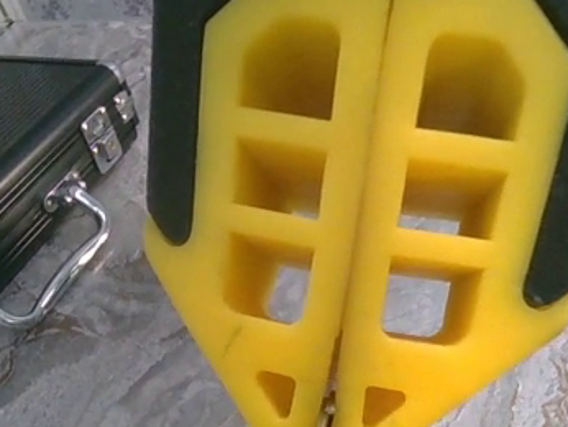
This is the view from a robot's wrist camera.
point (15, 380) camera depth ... 33.6 cm
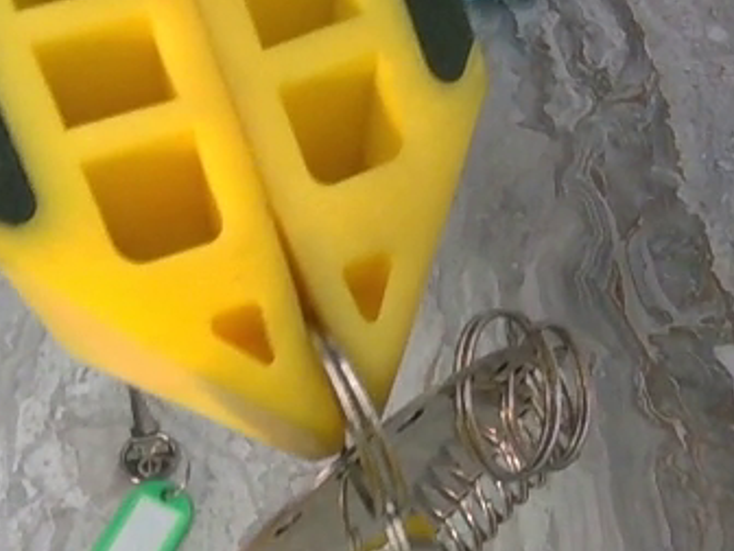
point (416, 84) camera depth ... 8.3 cm
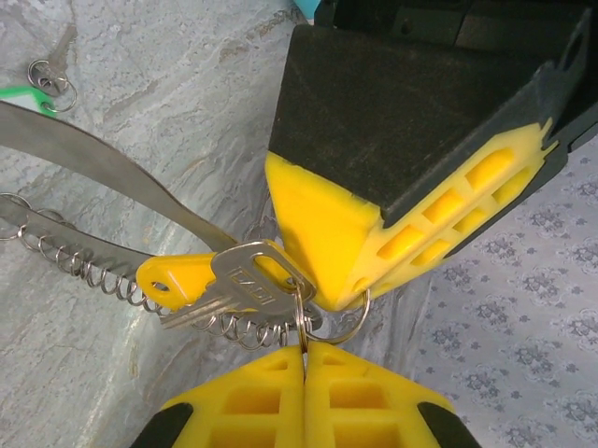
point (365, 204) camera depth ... 6.8 cm
